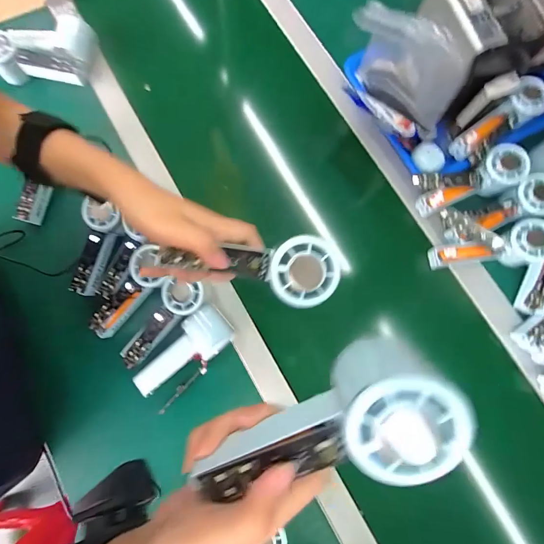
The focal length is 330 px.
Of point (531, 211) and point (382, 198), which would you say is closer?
point (531, 211)

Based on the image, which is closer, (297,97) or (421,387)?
(421,387)

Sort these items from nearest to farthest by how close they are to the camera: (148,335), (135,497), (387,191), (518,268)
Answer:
(135,497) → (148,335) → (518,268) → (387,191)

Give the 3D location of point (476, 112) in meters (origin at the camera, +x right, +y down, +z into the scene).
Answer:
(0.305, -0.239, 0.505)

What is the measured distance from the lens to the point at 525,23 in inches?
17.08

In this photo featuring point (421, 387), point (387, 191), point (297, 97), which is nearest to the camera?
point (421, 387)

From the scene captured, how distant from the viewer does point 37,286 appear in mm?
452

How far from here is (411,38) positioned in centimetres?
38.1

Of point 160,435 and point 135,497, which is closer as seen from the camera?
point 135,497

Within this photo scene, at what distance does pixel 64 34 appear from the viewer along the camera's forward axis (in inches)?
20.33

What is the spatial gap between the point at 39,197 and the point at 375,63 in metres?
0.562

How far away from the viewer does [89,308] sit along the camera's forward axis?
1.578ft

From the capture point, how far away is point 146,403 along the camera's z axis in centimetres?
46.4

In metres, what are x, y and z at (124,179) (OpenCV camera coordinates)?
(-0.118, -0.074, 0.255)

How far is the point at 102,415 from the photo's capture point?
44.4 centimetres

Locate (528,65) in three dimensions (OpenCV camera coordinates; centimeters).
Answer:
(36.5, -29.6, 48.6)

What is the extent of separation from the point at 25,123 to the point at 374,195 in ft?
1.822

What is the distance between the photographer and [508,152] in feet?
1.565

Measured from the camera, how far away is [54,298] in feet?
1.513

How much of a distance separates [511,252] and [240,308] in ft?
1.258

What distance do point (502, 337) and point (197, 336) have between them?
433mm

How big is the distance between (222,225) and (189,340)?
217mm

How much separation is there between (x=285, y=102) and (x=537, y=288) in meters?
0.850
